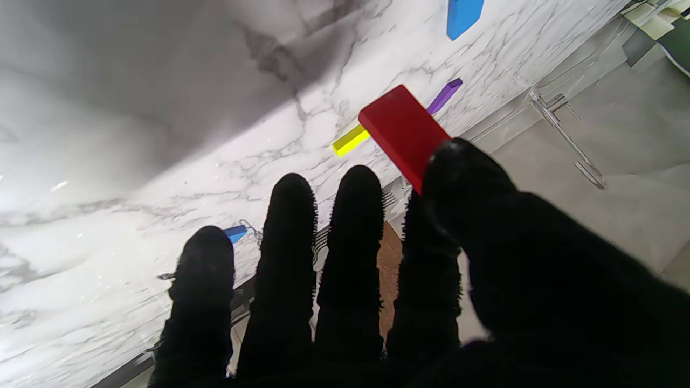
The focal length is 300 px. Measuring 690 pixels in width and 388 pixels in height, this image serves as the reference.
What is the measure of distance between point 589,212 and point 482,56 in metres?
0.664

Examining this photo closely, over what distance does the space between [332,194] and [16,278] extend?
310 millimetres

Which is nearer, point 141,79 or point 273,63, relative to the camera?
point 141,79

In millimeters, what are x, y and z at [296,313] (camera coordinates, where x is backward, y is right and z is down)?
(-96, -13, 38)

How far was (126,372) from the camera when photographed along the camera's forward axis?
58.0cm

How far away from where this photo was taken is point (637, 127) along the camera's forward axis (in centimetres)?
78.4

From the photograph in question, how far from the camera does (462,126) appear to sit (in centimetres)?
62.2

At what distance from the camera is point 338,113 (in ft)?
0.630

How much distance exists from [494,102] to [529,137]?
0.756 ft

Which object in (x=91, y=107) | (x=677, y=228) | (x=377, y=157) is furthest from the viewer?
(x=677, y=228)

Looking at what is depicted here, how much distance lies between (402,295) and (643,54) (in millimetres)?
1207

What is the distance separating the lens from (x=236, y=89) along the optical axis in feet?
0.377

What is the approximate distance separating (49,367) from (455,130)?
0.687 metres

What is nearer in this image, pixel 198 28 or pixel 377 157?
pixel 198 28

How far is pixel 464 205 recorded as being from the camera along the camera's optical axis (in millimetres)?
69

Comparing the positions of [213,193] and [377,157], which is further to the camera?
[377,157]

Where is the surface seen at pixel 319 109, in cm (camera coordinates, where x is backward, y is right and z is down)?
(-17.0, -1.0, -5.2)

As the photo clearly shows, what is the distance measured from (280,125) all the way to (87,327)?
0.773 ft

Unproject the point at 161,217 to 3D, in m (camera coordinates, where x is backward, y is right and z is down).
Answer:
(-0.163, -0.097, 0.011)

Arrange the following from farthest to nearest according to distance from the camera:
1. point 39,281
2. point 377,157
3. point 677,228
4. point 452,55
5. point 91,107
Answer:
point 677,228 → point 377,157 → point 452,55 → point 39,281 → point 91,107

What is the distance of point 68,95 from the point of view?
0.077 metres

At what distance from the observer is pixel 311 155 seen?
22.6 centimetres

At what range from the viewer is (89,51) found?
2.82 inches
